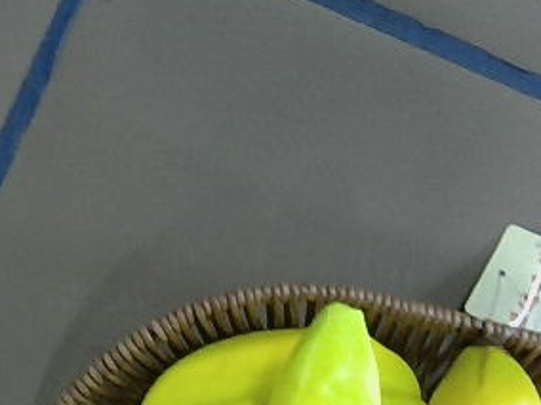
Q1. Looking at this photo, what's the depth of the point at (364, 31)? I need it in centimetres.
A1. 36.4

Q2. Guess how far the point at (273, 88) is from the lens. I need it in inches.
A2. 14.2

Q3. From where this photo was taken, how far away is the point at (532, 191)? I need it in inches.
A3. 14.5

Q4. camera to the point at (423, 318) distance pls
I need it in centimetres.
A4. 31.9

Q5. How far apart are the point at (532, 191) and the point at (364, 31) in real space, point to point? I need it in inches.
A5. 3.7

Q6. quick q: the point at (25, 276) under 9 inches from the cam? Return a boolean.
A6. False

